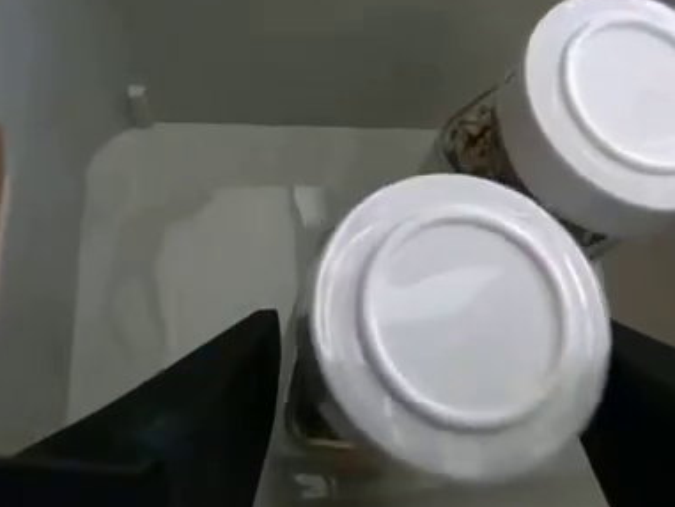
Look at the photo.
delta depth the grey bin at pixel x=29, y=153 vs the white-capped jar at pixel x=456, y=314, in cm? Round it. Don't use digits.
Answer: seven centimetres
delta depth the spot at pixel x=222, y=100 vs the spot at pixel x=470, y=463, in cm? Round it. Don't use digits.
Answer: eleven centimetres
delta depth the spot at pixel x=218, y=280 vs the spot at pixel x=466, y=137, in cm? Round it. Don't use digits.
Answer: seven centimetres
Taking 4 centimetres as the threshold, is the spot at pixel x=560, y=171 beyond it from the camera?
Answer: yep
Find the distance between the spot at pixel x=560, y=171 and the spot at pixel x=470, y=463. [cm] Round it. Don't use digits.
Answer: five centimetres
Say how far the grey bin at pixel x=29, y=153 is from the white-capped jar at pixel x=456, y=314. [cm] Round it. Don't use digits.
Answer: twelve centimetres
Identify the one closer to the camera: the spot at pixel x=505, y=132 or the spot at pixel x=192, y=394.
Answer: the spot at pixel x=192, y=394
